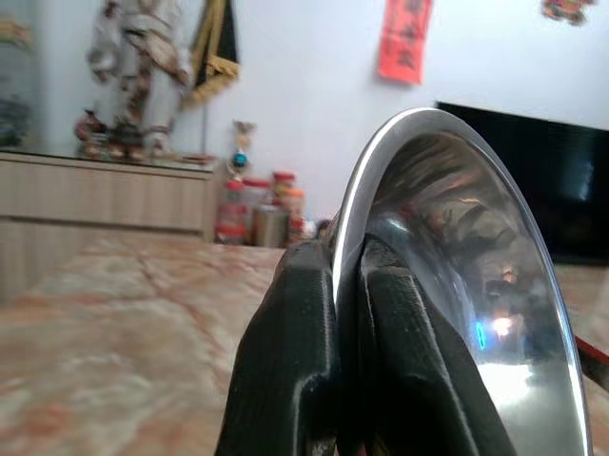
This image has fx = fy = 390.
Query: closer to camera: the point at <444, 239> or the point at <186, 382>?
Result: The point at <444, 239>.
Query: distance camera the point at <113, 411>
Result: Roughly 388 millimeters.
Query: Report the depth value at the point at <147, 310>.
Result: Roughly 609 millimeters.
